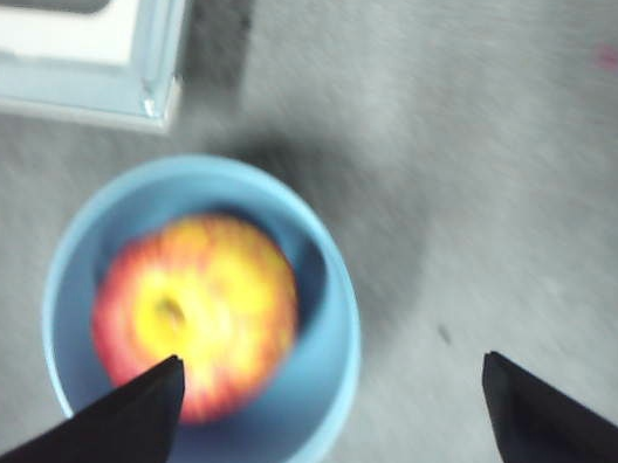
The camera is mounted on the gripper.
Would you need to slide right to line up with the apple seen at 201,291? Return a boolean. False
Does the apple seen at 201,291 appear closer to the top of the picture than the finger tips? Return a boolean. True
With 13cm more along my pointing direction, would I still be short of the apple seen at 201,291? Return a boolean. False
